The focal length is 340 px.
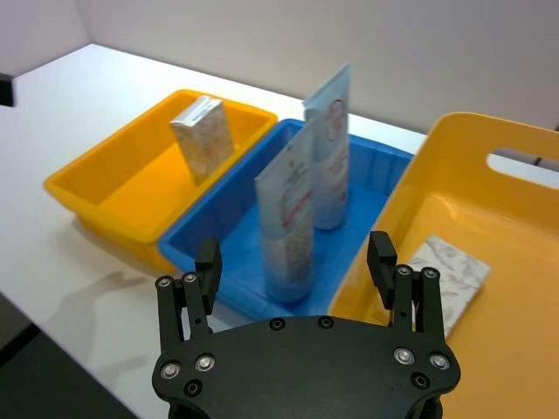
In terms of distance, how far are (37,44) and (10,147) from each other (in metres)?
0.34

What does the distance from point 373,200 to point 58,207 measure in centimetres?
41.8

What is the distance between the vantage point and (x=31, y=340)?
3.394 feet

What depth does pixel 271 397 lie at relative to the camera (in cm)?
9.8

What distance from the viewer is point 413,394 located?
0.313 ft

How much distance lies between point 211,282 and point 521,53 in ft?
1.46

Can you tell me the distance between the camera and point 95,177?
42.4cm

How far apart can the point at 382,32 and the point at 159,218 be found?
1.251 ft

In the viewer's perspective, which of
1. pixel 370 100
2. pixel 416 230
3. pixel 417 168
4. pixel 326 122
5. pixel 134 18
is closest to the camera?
pixel 326 122

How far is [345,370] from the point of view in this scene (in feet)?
0.34

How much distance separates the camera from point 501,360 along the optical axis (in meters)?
0.30

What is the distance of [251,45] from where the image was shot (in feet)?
1.93

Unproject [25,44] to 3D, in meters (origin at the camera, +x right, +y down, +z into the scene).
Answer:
(-0.548, -0.350, 0.730)

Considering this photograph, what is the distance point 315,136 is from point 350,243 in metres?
0.16

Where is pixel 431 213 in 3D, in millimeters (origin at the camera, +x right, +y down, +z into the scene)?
(178, 7, 403)

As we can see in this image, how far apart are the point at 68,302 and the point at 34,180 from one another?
9.26 inches

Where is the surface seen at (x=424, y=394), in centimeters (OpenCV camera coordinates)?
(4.0, 5.3, 9.6)

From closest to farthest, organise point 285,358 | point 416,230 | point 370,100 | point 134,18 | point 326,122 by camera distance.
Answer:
point 285,358 → point 326,122 → point 416,230 → point 370,100 → point 134,18

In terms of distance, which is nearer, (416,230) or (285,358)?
(285,358)

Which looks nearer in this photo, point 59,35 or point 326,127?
point 326,127

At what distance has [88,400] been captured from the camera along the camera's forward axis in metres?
0.92

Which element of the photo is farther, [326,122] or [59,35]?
[59,35]

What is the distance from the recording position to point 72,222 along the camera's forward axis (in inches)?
17.37
